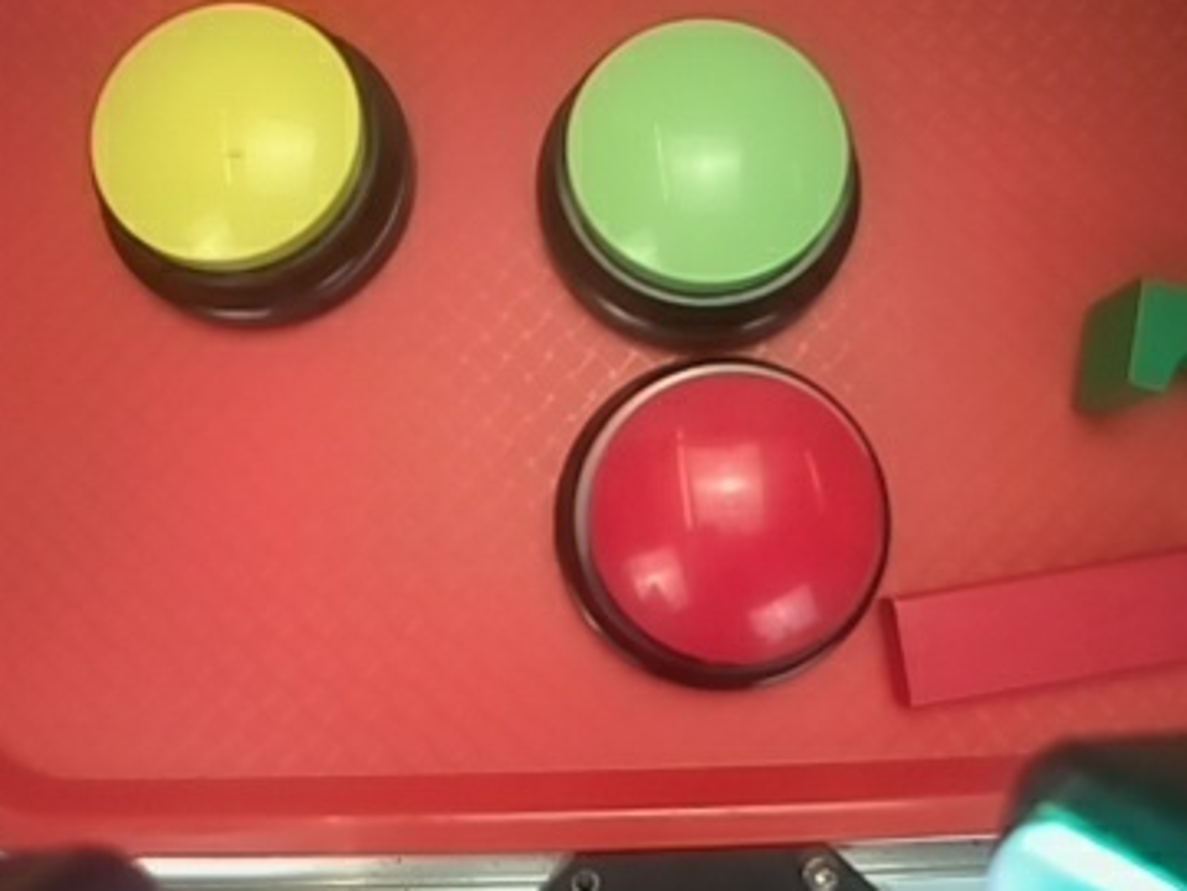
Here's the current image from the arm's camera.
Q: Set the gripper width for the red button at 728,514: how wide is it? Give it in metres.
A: 0.081 m, roughly.
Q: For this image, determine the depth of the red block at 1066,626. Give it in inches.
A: 11.1 in or so.
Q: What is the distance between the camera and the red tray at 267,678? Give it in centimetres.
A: It's about 28.9 cm away.
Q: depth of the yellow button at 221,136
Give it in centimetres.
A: The depth is 26.7 cm.
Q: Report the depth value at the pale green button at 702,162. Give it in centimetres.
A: I'd say 26.9 cm.
